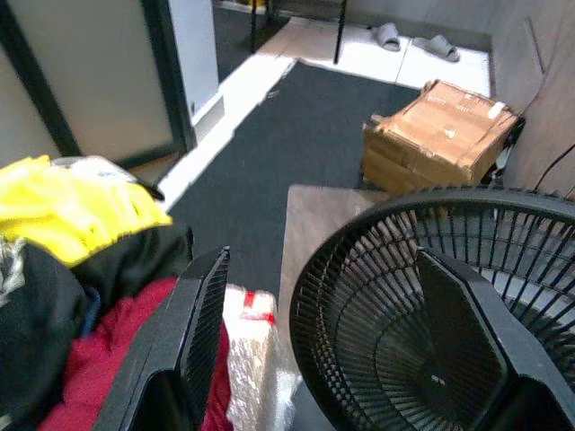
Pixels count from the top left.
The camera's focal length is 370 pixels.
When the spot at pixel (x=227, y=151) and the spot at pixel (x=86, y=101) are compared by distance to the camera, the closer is the spot at pixel (x=86, y=101).
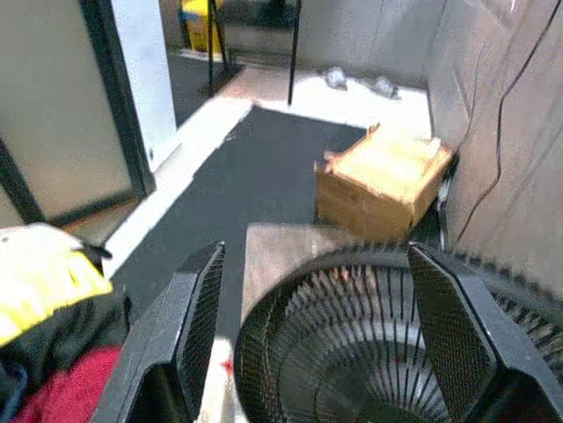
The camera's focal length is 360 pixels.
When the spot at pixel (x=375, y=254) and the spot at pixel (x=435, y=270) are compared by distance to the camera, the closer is the spot at pixel (x=435, y=270).
